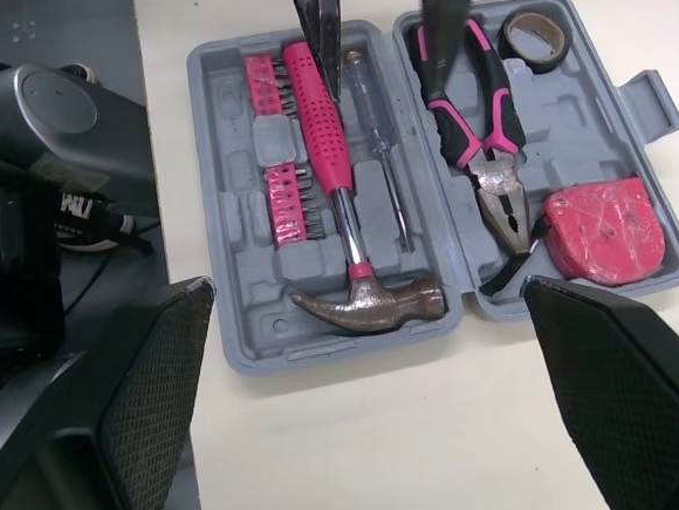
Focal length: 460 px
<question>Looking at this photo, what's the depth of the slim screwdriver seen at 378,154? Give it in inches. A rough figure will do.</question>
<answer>10 inches</answer>
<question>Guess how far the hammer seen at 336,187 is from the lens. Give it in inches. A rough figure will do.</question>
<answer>10 inches</answer>
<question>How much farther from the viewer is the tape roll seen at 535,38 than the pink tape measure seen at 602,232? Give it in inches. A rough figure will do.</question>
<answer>2 inches</answer>
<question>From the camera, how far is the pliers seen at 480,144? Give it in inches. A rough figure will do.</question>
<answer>10 inches</answer>
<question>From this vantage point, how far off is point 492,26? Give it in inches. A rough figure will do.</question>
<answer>11 inches</answer>
